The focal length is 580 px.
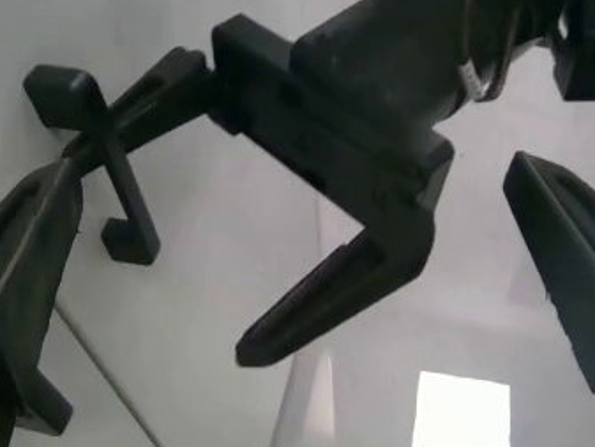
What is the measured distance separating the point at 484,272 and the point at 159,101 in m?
0.76

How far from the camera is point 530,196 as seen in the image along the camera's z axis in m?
0.12

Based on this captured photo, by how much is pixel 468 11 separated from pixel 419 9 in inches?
0.63

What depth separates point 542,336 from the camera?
2.671ft

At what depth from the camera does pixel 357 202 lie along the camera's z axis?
198mm

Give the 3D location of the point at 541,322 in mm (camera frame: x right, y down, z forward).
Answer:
(338, 137, 838)

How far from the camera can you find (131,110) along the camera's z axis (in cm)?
20.9

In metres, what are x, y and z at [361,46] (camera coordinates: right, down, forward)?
(0.021, -0.058, 0.190)

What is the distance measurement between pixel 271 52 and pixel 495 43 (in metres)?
0.08

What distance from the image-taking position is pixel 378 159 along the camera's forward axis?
0.19 m

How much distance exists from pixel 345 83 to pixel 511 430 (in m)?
0.69

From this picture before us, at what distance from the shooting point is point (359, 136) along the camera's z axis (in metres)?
0.19

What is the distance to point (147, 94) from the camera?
0.21 meters

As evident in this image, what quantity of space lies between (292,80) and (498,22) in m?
0.08

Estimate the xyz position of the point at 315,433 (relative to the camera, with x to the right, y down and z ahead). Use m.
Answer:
(0.022, 0.278, 0.780)

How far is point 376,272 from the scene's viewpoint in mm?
197

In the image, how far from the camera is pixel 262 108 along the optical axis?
8.14 inches

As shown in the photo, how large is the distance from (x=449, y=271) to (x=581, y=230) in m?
0.80
